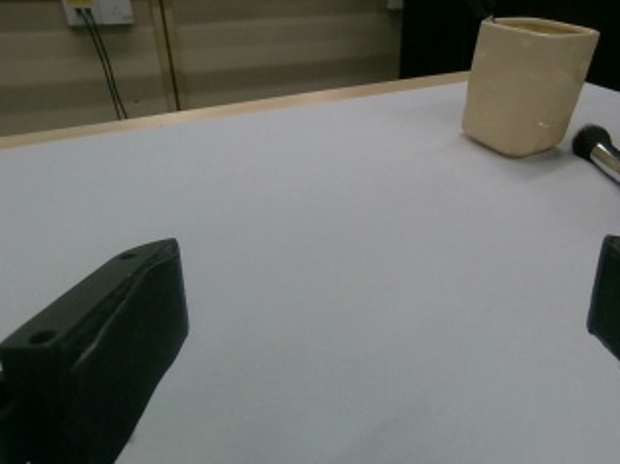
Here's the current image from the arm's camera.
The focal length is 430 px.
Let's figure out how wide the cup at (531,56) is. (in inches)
Probably around 3.9 in.

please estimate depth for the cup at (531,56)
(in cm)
Approximately 34.7 cm.

